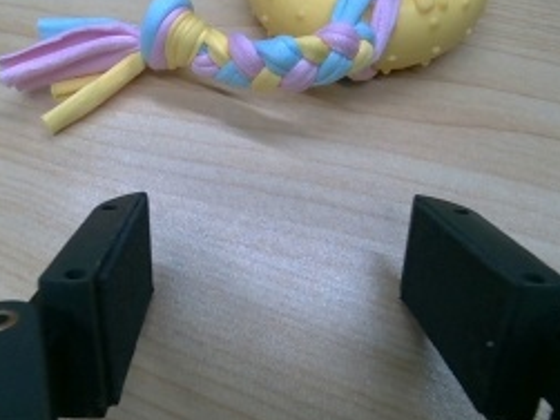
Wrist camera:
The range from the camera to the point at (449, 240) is 82 millimeters.
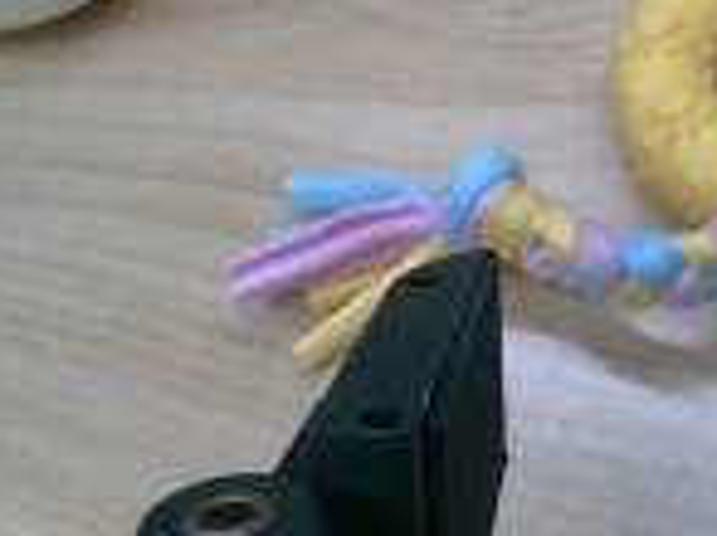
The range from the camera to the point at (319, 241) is 181 millimeters.
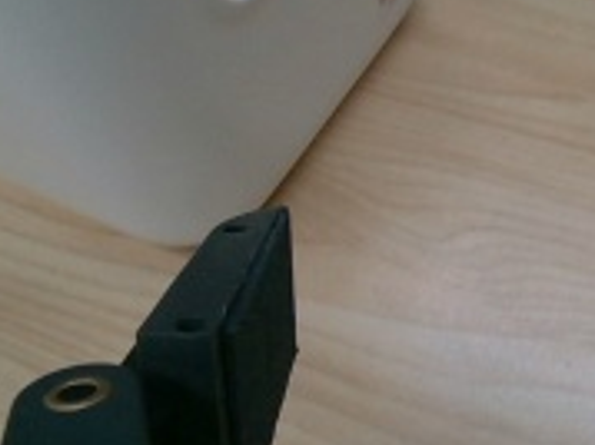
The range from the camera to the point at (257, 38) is 207 millimeters.
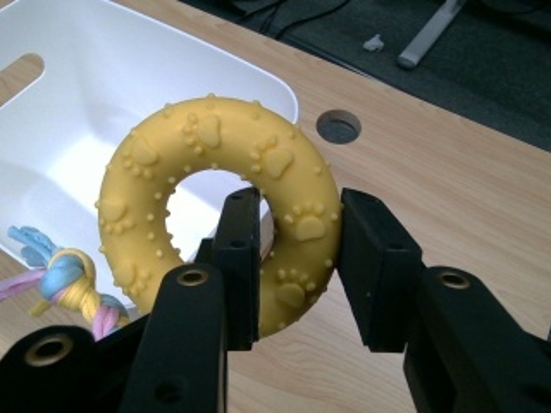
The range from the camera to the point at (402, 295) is 77 millimeters.
